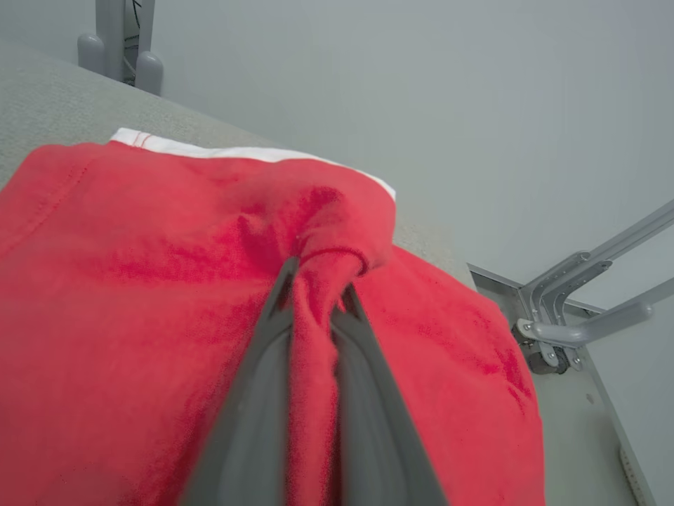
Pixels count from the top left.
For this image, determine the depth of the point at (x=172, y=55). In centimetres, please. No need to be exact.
54

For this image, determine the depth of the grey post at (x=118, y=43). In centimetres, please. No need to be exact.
53

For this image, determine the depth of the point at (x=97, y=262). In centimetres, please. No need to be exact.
12

